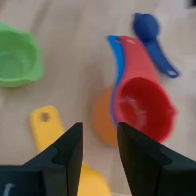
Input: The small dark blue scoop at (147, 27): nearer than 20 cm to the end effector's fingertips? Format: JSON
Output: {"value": false}
